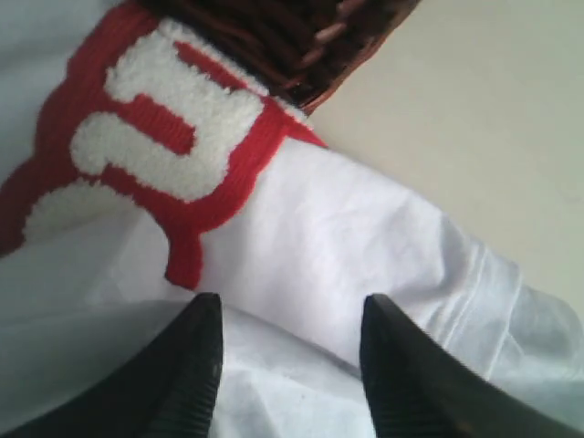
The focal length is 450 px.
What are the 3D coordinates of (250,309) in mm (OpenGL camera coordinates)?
(-15, -39, -164)

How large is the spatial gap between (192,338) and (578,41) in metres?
0.292

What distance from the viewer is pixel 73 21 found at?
143 millimetres

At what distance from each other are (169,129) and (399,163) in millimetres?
112

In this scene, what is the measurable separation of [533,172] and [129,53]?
0.659 ft

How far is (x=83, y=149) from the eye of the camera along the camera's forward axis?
0.138 m

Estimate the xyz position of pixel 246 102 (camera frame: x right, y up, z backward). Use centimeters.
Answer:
(-1.5, 3.3, -15.0)

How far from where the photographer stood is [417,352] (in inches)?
3.40

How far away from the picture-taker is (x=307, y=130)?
6.78 inches

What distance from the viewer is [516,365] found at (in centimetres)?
20.1

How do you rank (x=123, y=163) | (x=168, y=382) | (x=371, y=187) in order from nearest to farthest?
1. (x=168, y=382)
2. (x=123, y=163)
3. (x=371, y=187)

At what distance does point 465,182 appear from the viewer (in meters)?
0.219

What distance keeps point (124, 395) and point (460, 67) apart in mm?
225

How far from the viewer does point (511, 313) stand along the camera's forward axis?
207 millimetres

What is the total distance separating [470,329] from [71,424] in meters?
0.176

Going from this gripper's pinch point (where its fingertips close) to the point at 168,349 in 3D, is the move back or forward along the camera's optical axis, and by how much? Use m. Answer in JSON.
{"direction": "back", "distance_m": 0.034}

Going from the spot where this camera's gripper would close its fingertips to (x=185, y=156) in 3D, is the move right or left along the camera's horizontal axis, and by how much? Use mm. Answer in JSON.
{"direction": "left", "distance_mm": 33}

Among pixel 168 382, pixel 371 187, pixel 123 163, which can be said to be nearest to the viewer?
pixel 168 382

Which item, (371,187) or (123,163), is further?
(371,187)

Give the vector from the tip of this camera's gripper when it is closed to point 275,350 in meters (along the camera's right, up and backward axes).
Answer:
(-0.005, -0.023, -0.045)

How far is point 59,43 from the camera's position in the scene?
5.54 inches

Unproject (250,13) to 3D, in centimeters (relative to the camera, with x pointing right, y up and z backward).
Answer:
(-1.3, 6.3, -15.0)

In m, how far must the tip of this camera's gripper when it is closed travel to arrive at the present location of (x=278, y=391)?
0.054

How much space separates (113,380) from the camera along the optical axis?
0.076 metres

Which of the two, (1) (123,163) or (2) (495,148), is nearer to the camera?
(1) (123,163)

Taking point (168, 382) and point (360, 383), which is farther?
point (360, 383)

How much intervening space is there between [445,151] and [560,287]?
8.6 centimetres
